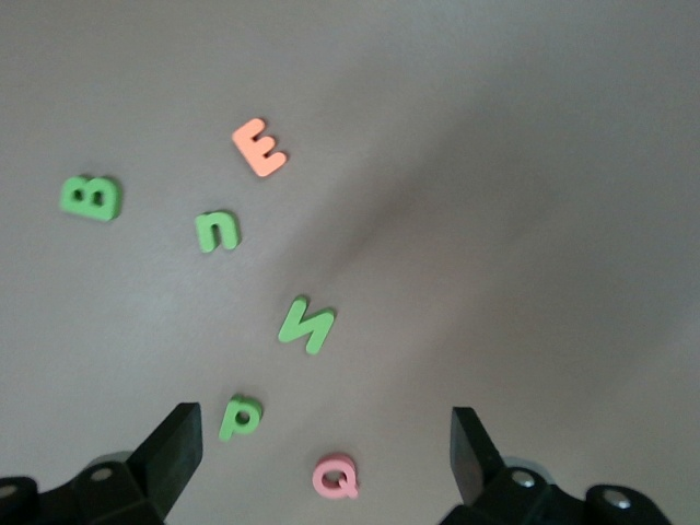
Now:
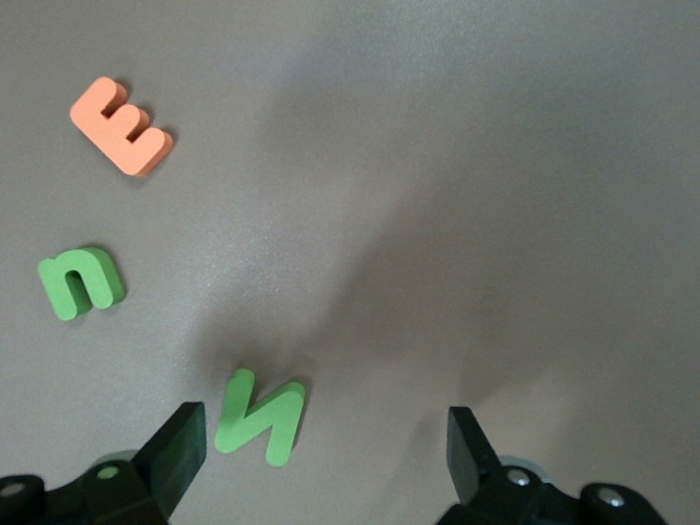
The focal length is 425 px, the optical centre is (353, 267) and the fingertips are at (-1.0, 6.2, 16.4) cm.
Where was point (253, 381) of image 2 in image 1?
[307, 304]
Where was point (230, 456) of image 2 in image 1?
[286, 345]
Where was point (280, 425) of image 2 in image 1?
[318, 331]
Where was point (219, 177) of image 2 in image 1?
[308, 183]
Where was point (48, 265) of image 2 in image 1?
[202, 219]
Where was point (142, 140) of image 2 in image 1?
[272, 158]
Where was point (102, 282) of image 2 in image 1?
[231, 234]
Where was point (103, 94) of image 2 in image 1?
[254, 128]
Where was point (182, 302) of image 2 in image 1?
[272, 251]
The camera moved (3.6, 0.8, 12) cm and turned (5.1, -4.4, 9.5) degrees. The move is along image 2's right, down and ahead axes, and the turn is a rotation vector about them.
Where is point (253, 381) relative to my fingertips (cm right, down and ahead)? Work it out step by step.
In image 1: (307, 304)
Lens distortion: small
Without the rotation = (307, 304) rotated by (-5.1, 4.4, -9.5) degrees = (349, 347)
Parallax in x = 349 - 253 = 96 px
Pixels from centre = 349 - 353 = -4 px
Depth = (focal length × move right - pixels from centre × move ahead) / parallax = (425 × 3.6 - (-4) × 12) / 96 = (1530 - (-48)) / 96 = 1578 / 96 = 16.4 cm
Right of the camera = (x - centre x) × depth / focal length = (253 - 353) × 16.4 / 425 = -3.9 cm
Down from the camera = (y - centre y) × depth / focal length = (381 - 267) × 16.4 / 425 = 4.4 cm
Offset = (right, down, depth) - fingertips = (-3.9, 4.4, 16.4) - (-1.0, 6.2, 16.4) = (-2.9, -1.8, 0.0) cm
Would closing now pinch that exact spot? no
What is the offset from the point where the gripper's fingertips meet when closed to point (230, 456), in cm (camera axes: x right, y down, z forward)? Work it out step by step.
In image 1: (286, 345)
Lens distortion: small
Without the rotation = (286, 345) rotated by (-5.1, 4.4, -9.5) degrees = (335, 391)
Parallax in x = 335 - 230 = 105 px
Pixels from centre = 335 - 353 = -18 px
Depth = (focal length × move right - pixels from centre × move ahead) / parallax = (425 × 3.6 - (-18) × 12) / 105 = (1530 - (-216)) / 105 = 1746 / 105 = 16.6 cm
Right of the camera = (x - centre x) × depth / focal length = (230 - 353) × 16.6 / 425 = -4.8 cm
Down from the camera = (y - centre y) × depth / focal length = (456 - 267) × 16.6 / 425 = 7.4 cm
Offset = (right, down, depth) - fingertips = (-4.8, 7.4, 16.6) - (-1.0, 6.2, 16.4) = (-3.8, 1.2, 0.2) cm
Would closing now pinch that exact spot? maybe
